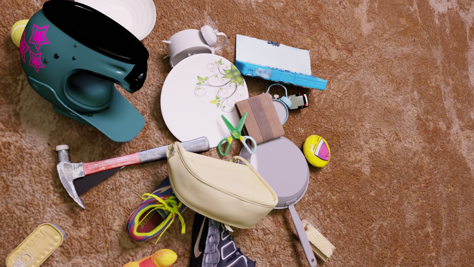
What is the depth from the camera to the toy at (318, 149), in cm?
93.9
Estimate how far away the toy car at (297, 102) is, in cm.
94.4
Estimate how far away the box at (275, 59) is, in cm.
94.5
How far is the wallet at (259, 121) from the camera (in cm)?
86.1
